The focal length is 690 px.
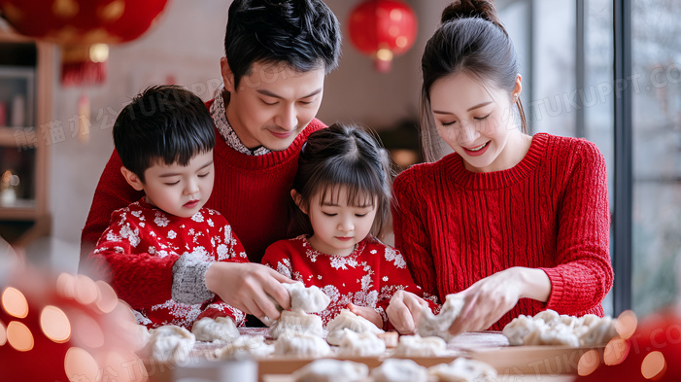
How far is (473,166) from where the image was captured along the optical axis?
1498 mm

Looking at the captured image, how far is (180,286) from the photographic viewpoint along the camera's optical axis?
3.86ft

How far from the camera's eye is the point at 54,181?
4.43 metres

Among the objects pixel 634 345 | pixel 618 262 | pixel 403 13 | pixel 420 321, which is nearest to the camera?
pixel 634 345

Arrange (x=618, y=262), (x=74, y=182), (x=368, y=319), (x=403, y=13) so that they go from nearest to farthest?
(x=368, y=319), (x=618, y=262), (x=403, y=13), (x=74, y=182)

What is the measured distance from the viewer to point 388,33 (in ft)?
11.2

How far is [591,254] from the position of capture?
132cm

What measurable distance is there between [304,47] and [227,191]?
38 cm

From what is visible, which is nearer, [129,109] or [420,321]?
[420,321]

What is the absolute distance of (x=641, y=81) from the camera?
252cm

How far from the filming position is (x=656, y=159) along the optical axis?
8.41 feet

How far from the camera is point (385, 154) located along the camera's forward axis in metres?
1.59

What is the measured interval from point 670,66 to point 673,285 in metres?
0.78

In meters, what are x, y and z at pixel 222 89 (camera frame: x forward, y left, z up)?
(1.61, 0.27, 0.24)

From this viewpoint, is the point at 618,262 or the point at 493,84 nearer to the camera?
the point at 493,84

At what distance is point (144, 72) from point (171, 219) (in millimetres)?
3353

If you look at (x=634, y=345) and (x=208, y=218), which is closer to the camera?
(x=634, y=345)

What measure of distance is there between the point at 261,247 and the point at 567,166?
702 mm

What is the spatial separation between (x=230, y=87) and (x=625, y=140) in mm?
1733

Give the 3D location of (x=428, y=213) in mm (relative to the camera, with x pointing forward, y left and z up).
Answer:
(1510, -195, -49)

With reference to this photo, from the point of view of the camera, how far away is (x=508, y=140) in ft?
4.89

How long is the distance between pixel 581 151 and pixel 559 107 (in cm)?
175

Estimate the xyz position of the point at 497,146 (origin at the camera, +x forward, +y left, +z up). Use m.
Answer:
(1.39, -0.32, 0.09)
